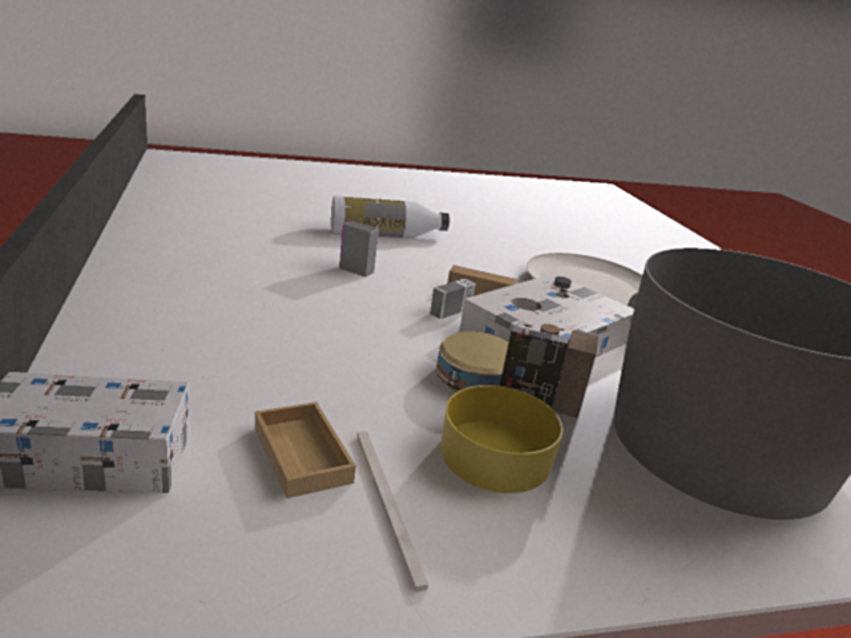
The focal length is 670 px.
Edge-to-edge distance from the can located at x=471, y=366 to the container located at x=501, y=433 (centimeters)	3.7
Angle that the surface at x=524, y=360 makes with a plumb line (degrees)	0
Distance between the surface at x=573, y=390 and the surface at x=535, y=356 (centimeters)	6.6
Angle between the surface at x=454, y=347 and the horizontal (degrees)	1
